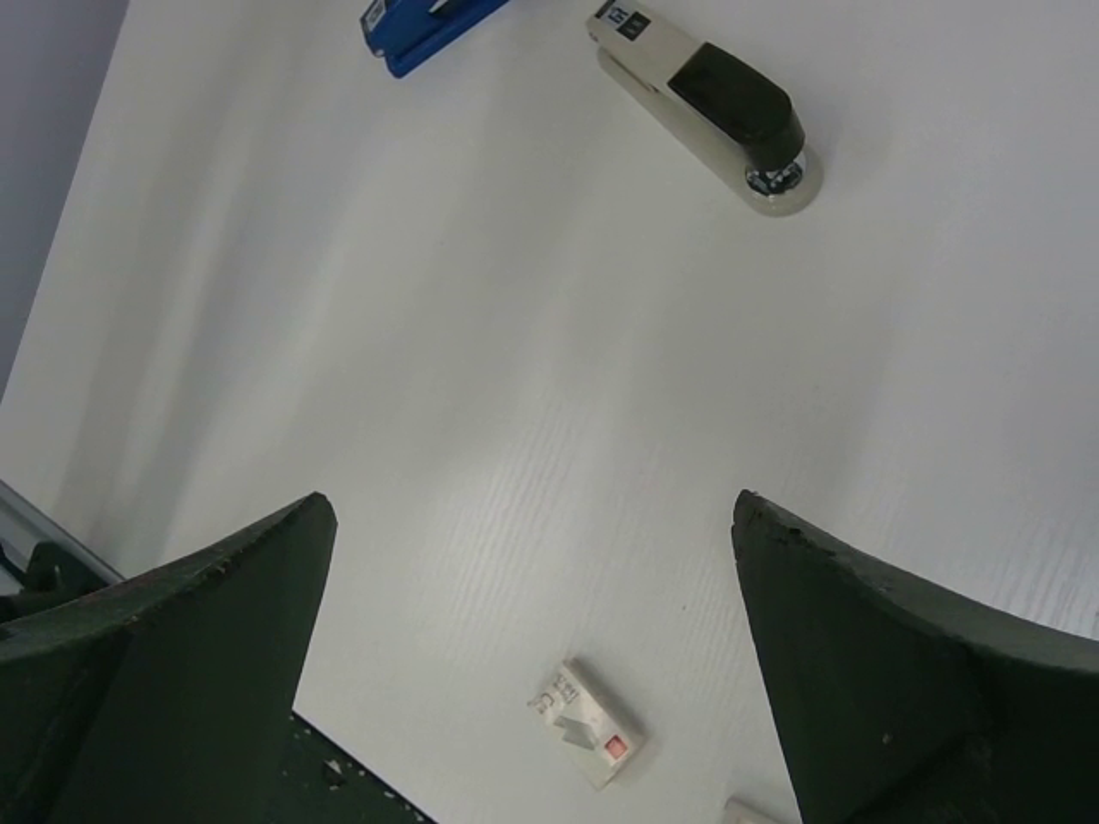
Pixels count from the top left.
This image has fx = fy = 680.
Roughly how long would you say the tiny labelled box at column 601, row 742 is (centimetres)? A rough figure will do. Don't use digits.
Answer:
five centimetres
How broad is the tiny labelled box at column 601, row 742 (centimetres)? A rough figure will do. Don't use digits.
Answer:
three centimetres
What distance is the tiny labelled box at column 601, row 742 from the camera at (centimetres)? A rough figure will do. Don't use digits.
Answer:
thirty-two centimetres
